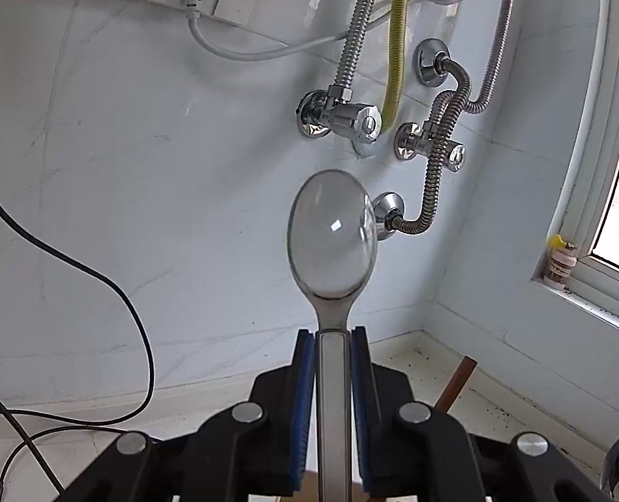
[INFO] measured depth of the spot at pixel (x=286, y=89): 0.319 metres
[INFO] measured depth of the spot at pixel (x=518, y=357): 0.526 metres
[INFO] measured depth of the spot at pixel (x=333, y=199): 0.132 metres
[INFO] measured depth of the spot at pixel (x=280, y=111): 0.326 metres
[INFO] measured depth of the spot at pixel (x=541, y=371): 0.493 metres
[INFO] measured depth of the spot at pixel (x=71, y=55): 0.202 metres
